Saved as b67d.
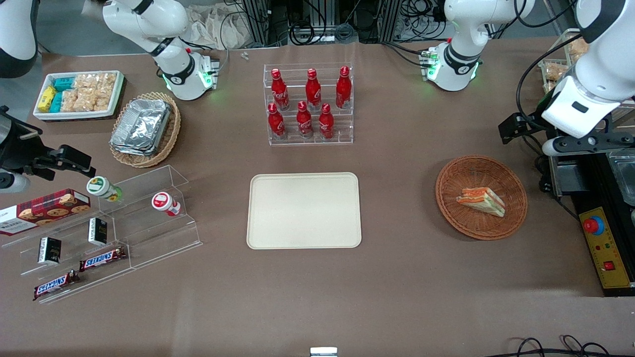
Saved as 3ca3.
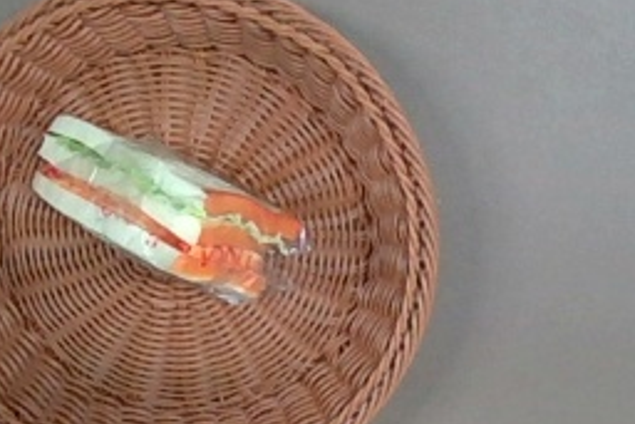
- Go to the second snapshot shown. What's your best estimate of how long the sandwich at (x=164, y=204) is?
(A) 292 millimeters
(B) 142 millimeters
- (B) 142 millimeters
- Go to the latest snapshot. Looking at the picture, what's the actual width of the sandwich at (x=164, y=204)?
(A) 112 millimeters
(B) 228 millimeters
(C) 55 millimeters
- (C) 55 millimeters
